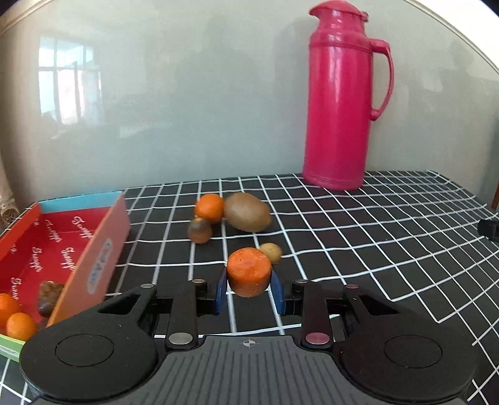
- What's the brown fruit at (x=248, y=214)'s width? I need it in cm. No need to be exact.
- 6 cm
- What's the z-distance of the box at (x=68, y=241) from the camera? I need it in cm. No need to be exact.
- 27 cm
